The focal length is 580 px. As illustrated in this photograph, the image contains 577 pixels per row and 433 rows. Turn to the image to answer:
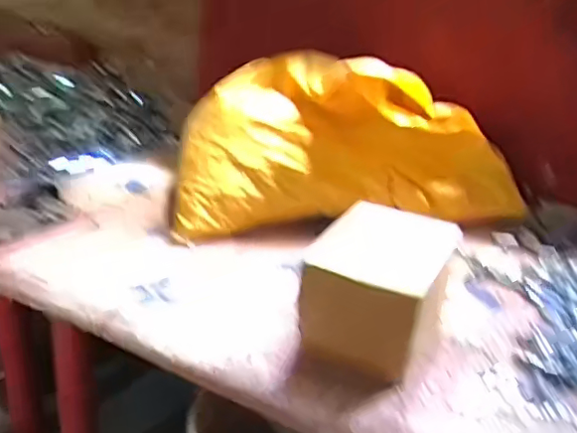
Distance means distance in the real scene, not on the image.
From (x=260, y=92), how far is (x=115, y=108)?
16.81 inches

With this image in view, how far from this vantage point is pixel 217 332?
2.216 feet

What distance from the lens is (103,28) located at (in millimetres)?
1320

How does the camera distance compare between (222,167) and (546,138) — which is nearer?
(222,167)

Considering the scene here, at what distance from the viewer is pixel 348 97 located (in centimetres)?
86.2

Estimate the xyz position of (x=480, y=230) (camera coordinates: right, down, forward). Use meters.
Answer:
(0.320, 0.024, 0.965)

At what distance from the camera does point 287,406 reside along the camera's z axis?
587 mm

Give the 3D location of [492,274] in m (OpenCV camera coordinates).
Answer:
(0.298, 0.085, 0.845)

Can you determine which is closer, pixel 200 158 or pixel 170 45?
pixel 200 158

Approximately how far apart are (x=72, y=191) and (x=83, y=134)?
17.6 centimetres

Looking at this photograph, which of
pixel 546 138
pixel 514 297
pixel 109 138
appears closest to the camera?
pixel 514 297

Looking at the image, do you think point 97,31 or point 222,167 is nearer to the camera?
point 222,167

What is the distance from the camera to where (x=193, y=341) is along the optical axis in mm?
665

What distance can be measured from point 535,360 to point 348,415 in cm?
24.8

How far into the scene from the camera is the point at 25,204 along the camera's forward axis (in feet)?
2.912

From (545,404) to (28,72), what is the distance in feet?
4.077

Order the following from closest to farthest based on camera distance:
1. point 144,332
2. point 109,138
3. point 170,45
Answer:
point 144,332
point 109,138
point 170,45

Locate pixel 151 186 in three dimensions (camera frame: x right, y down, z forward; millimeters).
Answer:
(-245, -54, 1031)

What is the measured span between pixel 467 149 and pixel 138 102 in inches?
28.32

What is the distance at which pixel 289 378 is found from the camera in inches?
23.77

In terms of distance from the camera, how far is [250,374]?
621 millimetres

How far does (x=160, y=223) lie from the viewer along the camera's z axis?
913mm

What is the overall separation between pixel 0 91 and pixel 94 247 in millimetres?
671
